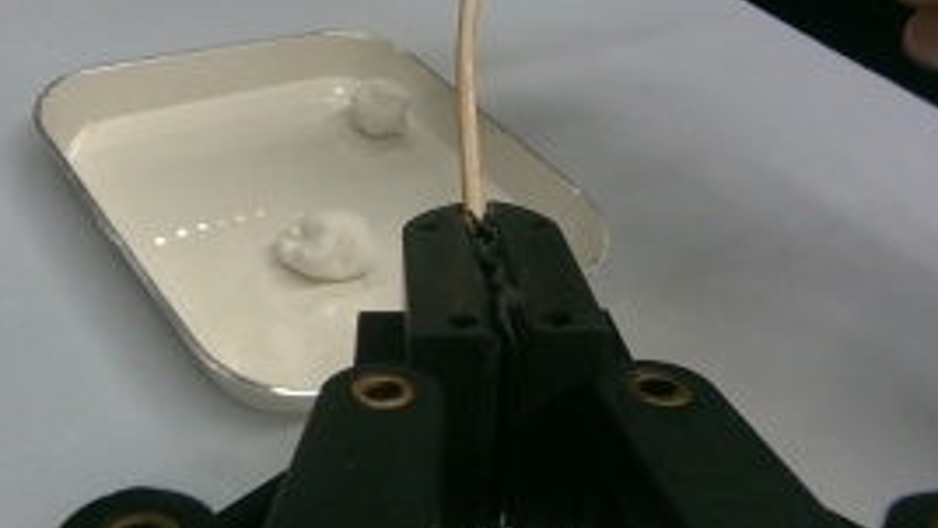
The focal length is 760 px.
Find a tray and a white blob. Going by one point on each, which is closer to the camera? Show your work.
Tray: at (208, 145), depth ≈ 26.7 cm
White blob: at (327, 243), depth ≈ 22.7 cm
Depths: 22.7 < 26.7
Answer: white blob
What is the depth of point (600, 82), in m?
0.379
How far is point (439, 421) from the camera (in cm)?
6.9
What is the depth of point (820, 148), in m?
0.381
